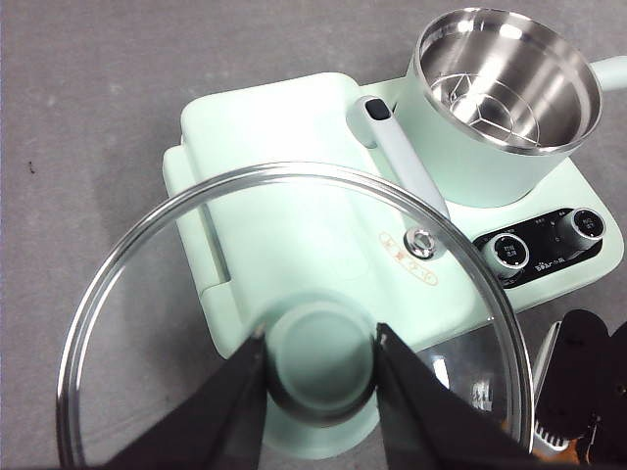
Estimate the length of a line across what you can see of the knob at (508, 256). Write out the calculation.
Actual span ~ 3.2 cm
Opposite edges: (492, 238), (519, 269)
Span in pixels = sqrt((519 - 492)**2 + (269 - 238)**2) = 41 px
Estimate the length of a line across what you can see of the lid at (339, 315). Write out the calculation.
Actual span ~ 15.2 cm
Opposite edges: (74, 315), (512, 315)
Span in pixels = 512 - 74 = 438 px
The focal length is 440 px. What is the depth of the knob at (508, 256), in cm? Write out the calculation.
Distance from the camera = focal length * actual span / span in pixels = 440 * 3.2 / 41 = 34.3 cm
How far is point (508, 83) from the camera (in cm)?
42.7
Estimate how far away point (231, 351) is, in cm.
29.9
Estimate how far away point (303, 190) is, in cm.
33.9
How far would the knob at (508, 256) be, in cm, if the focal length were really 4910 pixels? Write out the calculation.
Distance from the camera = focal length * actual span / span in pixels = 4910 * 3.2 / 41 = 383.2 cm
